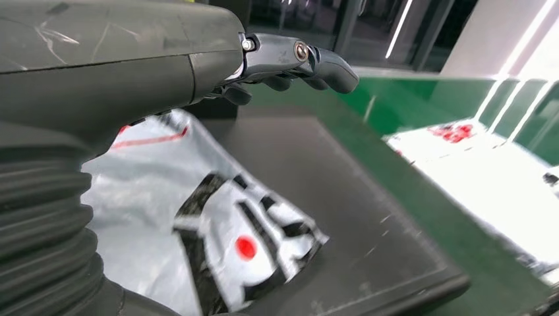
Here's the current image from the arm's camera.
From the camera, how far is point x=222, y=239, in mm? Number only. 223
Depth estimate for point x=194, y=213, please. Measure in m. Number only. 0.240
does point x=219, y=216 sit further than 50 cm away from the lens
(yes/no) No
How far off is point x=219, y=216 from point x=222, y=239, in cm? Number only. 2.2
